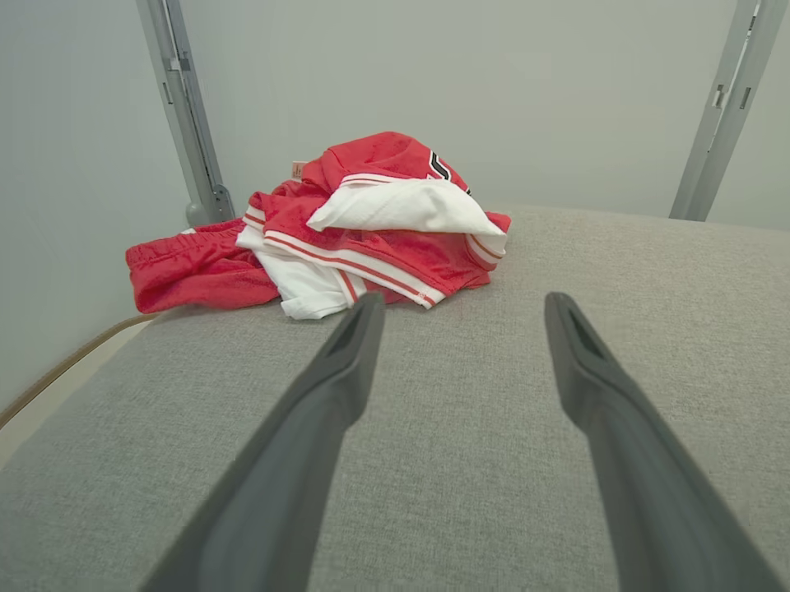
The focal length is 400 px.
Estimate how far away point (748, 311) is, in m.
0.32
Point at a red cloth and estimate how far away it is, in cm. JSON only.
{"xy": [192, 270], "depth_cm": 32.4}
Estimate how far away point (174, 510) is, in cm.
19.5
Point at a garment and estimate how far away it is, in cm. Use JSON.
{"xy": [378, 224], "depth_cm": 29.9}
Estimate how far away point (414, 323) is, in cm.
29.9
